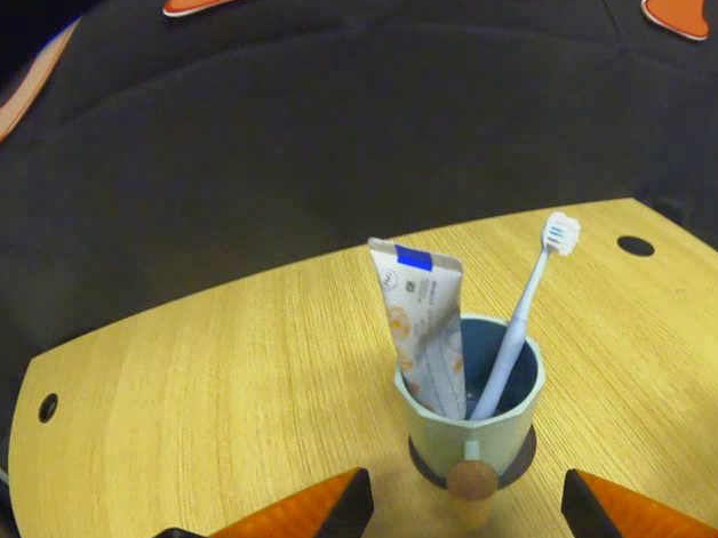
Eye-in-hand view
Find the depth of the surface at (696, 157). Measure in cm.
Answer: The surface at (696, 157) appears at a camera distance of 35.7 centimetres.
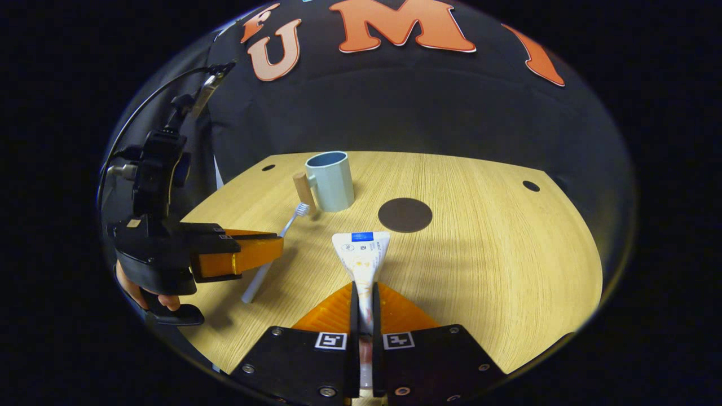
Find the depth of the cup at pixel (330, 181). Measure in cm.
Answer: The cup at pixel (330, 181) appears at a camera distance of 31.5 centimetres.
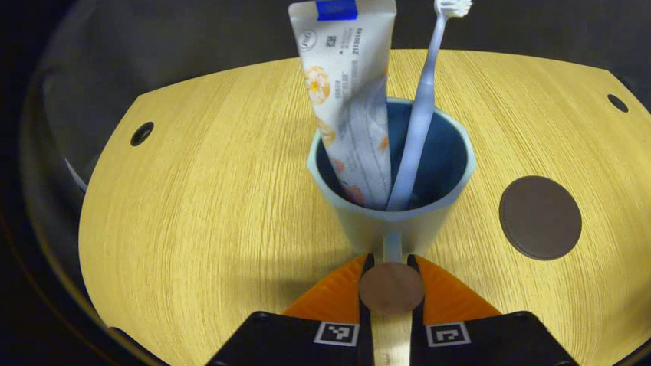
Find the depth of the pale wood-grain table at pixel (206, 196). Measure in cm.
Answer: The pale wood-grain table at pixel (206, 196) appears at a camera distance of 27.5 centimetres.
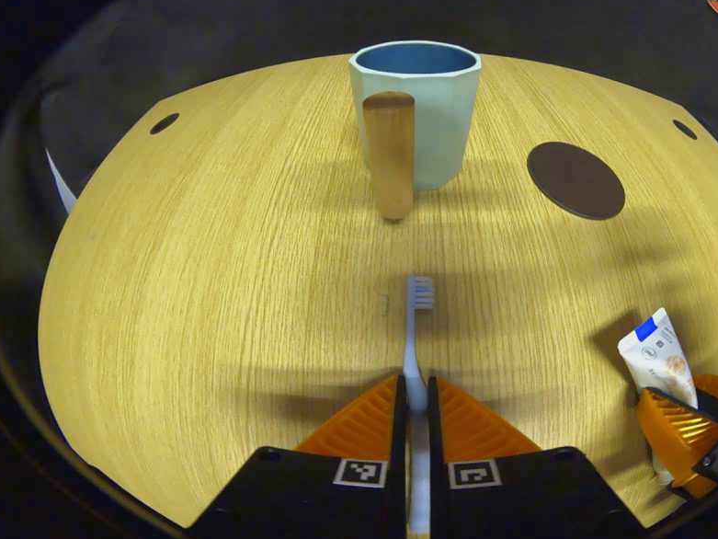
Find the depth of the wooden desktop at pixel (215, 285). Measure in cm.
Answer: The wooden desktop at pixel (215, 285) appears at a camera distance of 20.8 centimetres.
